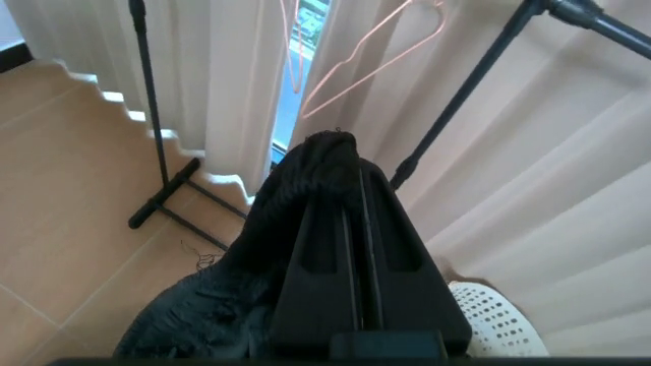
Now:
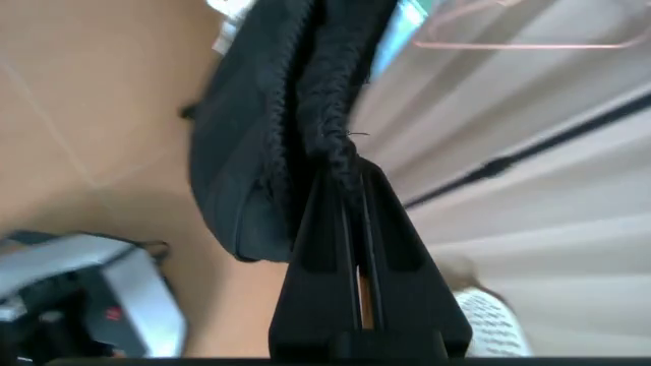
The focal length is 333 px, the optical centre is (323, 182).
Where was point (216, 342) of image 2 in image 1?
out of view
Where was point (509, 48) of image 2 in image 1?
[381, 68]
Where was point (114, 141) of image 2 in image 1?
[70, 273]
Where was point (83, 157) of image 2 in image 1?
[41, 300]
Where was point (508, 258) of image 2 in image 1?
[471, 242]
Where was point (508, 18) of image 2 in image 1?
[371, 49]
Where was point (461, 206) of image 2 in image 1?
[413, 212]
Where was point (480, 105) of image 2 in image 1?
[385, 121]
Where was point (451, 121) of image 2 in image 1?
[369, 143]
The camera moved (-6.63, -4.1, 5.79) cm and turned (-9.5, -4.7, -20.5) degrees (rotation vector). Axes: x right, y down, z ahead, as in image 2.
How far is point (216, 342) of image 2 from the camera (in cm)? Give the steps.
In image 1: out of view, so can't triangulate
Depth by eye ≈ 108.8 cm
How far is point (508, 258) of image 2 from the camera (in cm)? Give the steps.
In image 1: (471, 242)
Lens distortion: small
Without the rotation = (471, 242) rotated by (9.5, 4.7, 20.5) degrees = (478, 241)
Shift in x = 478 − 508 = -30 px
Pixels from centre = 478 − 323 = 155 px
Depth = (focal length × move right − pixels from centre × move ahead) ÷ shift = (333 × (-6.63) − 155 × 5.79) ÷ (-30) = (-2207.79 − 897.45) ÷ (-30) = -3105.24 ÷ (-30) = 103.5 cm
